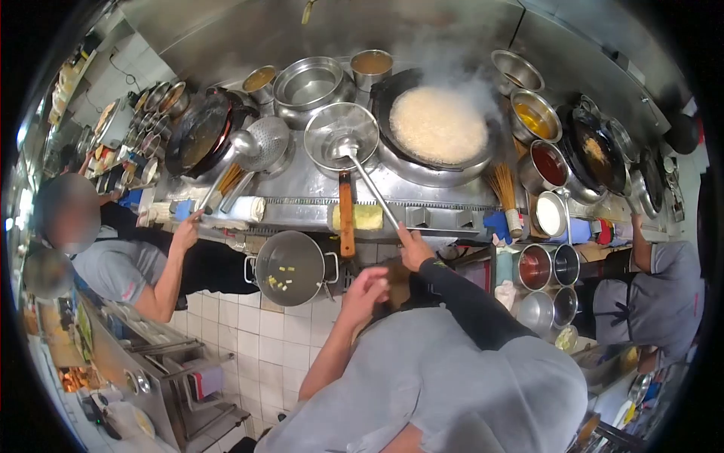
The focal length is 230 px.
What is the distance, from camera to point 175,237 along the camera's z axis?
1.791ft

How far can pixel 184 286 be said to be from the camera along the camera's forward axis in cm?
76.5

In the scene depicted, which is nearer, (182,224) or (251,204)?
(182,224)

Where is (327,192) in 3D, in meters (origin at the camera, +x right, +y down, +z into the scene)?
(-0.134, -0.128, 0.870)

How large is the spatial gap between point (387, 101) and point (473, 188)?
461 mm

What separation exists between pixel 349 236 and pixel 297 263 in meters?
0.43

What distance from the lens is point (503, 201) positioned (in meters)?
0.70

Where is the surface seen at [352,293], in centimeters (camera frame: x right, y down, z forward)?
(-2.2, 14.7, 49.4)

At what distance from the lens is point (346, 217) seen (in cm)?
68.5

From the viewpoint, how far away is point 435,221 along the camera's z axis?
0.71m

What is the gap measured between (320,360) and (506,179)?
2.697 ft

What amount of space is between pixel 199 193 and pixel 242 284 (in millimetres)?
497

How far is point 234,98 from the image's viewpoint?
85.4cm

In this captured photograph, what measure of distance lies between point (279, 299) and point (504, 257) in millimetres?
882

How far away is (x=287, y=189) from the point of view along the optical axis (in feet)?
3.00

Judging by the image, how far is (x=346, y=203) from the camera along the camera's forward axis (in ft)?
2.33

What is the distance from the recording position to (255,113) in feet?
3.06

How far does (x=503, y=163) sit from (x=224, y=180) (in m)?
1.07

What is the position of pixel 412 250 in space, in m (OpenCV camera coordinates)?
(0.135, 0.064, 0.613)
